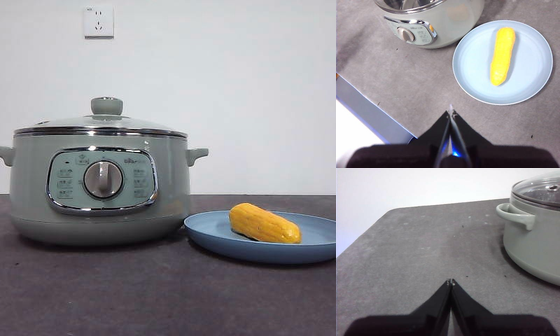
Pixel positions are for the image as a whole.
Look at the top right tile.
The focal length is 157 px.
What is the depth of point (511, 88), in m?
0.325
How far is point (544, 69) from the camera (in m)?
0.314
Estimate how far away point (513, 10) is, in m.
0.397
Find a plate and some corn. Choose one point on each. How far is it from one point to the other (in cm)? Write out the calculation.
Plate: pixel (532, 80), depth ~ 32.0 cm
Corn: pixel (502, 55), depth ~ 31.9 cm
Difference in the image plane ~ 7.8 cm
Depth difference = 32.0 - 31.9 = 0.1 cm
Distance = sqrt(difference in the image plane**2 + depth difference**2) = sqrt(7.8**2 + 0.1**2) = 7.8 cm
